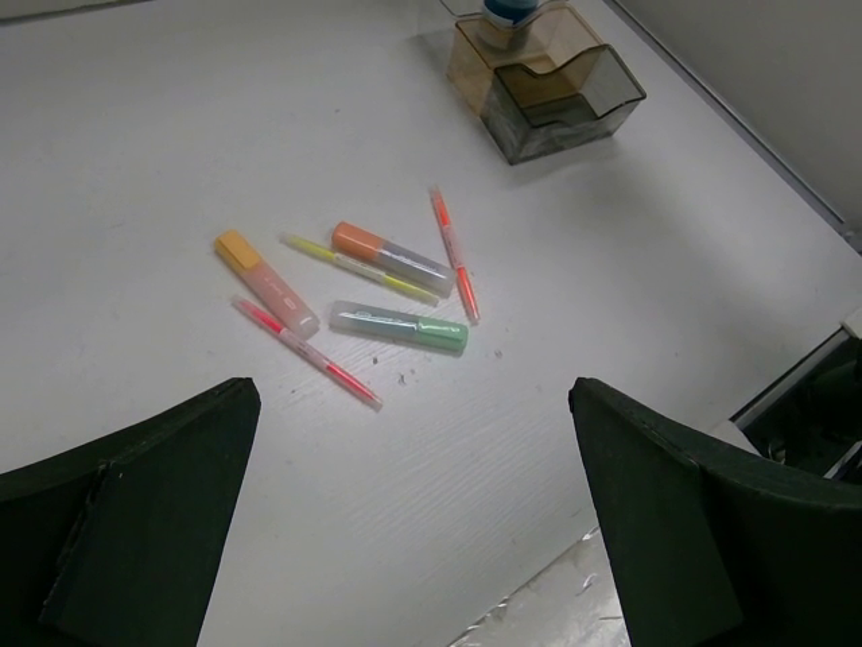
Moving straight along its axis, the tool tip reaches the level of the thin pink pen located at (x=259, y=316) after 20 centimeters.
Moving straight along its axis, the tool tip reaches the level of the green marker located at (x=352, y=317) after 21 centimeters.
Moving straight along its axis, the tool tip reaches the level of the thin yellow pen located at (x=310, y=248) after 27 centimeters.
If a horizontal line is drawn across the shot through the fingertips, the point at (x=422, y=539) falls below it.
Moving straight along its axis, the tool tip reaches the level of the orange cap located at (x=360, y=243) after 27 centimeters.
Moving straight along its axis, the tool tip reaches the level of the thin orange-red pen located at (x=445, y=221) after 32 centimeters.
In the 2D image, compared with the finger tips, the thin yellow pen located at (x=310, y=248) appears higher.
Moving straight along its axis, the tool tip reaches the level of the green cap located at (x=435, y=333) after 20 centimeters.
